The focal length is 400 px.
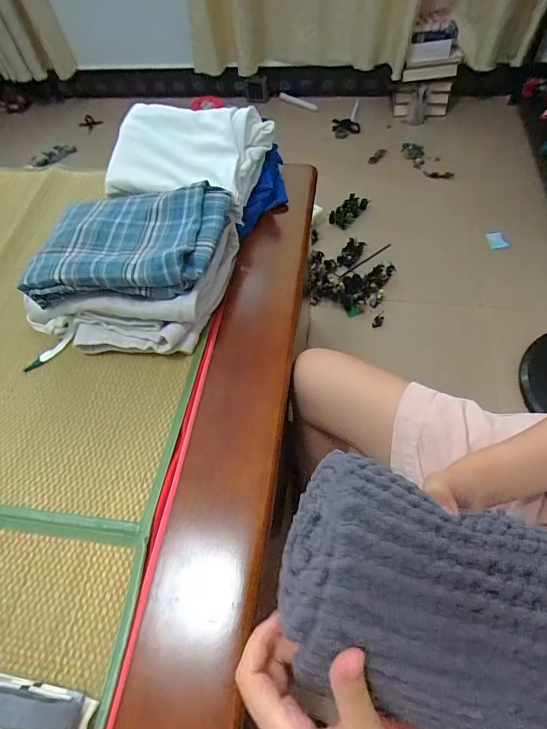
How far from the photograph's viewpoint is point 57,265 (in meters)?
0.56

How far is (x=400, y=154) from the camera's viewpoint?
1.48 meters

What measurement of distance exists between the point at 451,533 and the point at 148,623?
0.34 m

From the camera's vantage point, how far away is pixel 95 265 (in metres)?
0.55

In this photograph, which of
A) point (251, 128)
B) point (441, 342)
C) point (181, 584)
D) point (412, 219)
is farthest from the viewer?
point (412, 219)

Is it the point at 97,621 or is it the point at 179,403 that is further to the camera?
the point at 179,403

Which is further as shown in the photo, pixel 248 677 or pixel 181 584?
pixel 181 584

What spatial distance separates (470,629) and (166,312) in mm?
492

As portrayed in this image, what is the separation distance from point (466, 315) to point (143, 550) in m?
1.07

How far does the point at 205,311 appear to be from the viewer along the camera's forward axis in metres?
0.63

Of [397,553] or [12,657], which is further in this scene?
[12,657]

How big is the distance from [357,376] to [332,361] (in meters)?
0.04

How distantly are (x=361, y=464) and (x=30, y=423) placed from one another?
1.748 ft

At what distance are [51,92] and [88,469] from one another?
6.257ft

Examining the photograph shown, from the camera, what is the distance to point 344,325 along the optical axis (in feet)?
3.88

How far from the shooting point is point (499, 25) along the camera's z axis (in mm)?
1537

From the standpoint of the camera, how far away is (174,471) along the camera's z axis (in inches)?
20.10

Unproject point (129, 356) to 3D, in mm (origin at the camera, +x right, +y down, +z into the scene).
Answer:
(-225, -13, 623)

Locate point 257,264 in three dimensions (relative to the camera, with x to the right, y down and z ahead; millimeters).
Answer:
(-30, -187, 739)

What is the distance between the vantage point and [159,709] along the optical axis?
0.38 m

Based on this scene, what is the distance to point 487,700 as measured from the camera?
0.686 feet

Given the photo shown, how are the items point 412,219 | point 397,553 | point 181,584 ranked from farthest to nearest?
1. point 412,219
2. point 181,584
3. point 397,553

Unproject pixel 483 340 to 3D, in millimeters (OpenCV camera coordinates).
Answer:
(621, -71, 1174)
